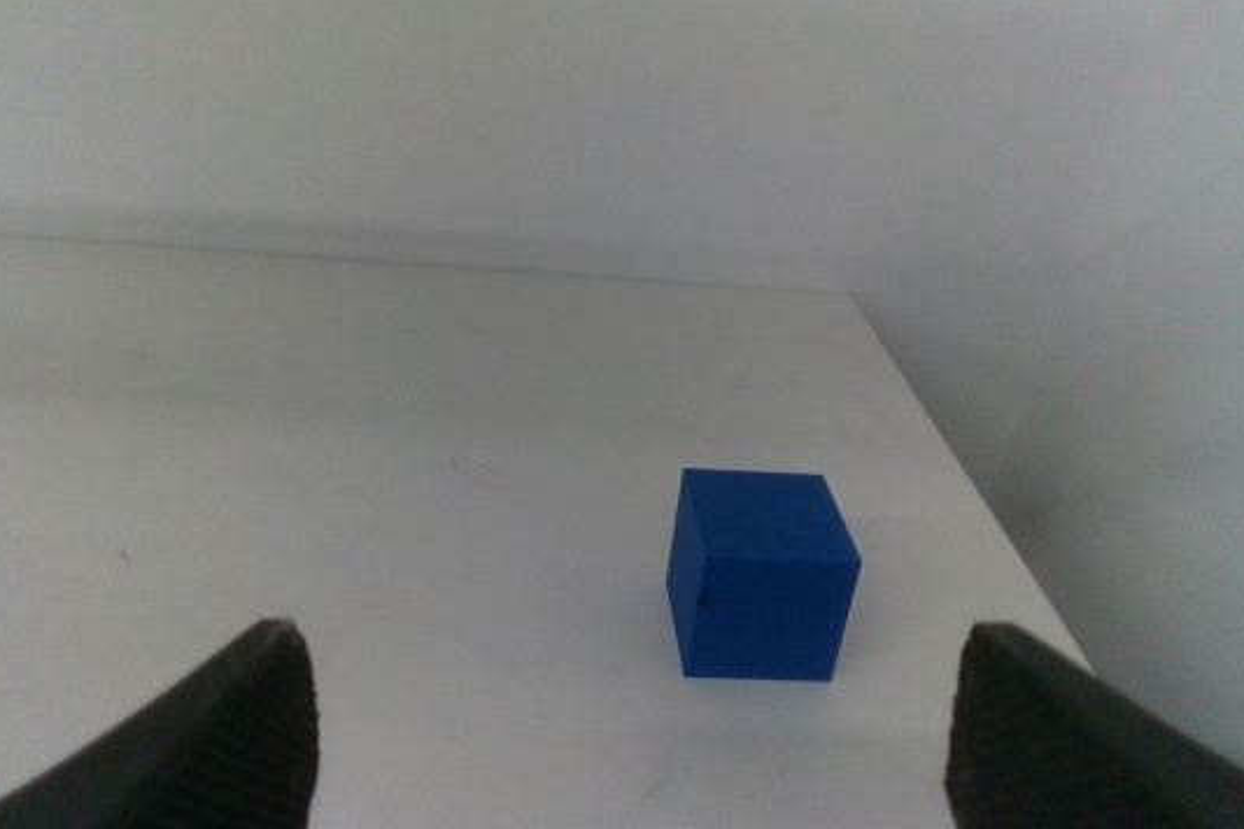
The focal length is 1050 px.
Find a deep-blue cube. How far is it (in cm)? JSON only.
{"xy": [762, 571], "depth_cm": 32.2}
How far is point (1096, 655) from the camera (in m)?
0.584
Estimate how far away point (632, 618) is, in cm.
36.7
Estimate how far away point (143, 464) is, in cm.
42.7
